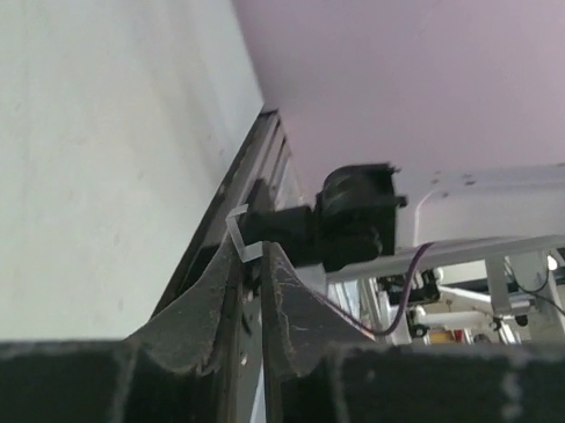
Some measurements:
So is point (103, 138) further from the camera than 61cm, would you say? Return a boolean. false
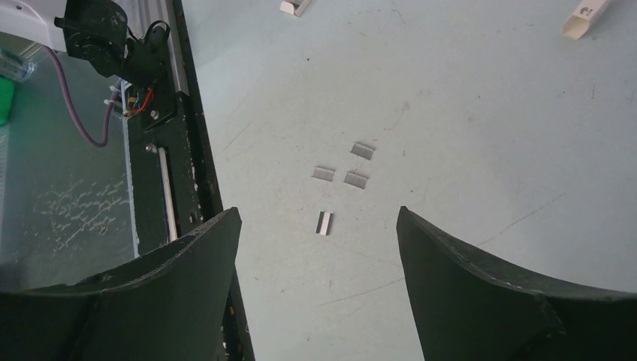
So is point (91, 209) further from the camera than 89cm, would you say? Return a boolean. false
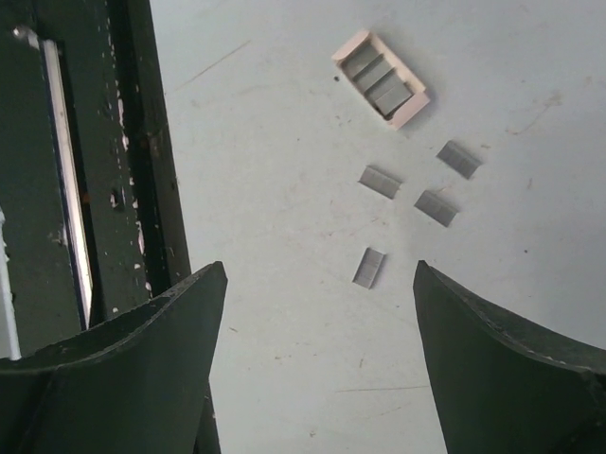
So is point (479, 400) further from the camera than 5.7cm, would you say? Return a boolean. true
